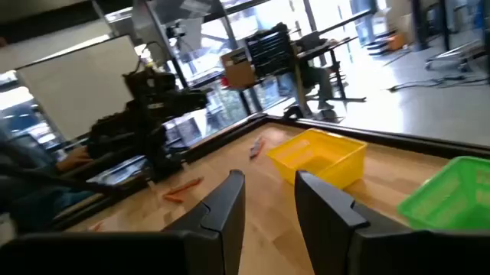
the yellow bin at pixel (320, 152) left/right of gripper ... Right.
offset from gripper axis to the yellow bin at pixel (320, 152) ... Right 13cm, down 15cm.
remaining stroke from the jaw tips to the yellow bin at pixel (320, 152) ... 36cm.
